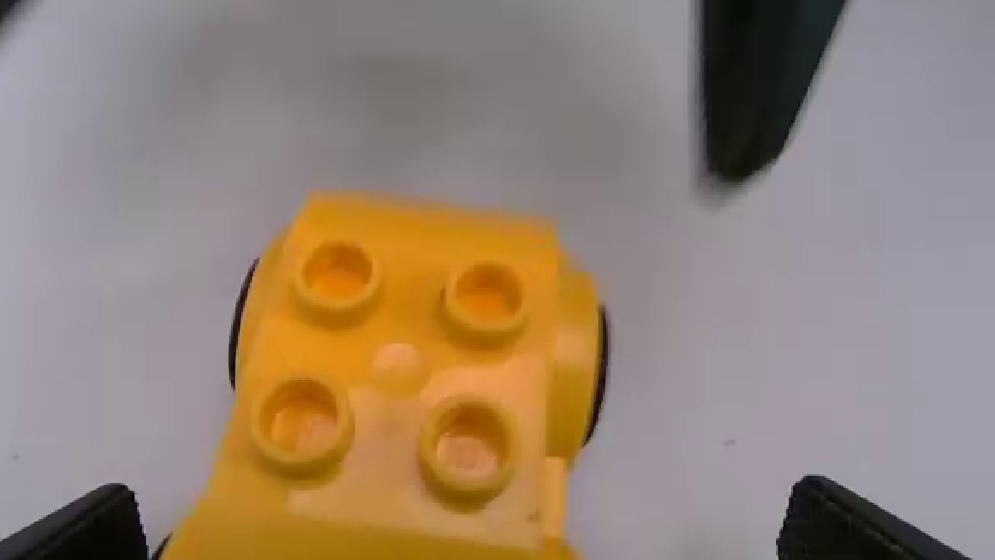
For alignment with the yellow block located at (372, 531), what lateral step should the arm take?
0.9 centimeters left
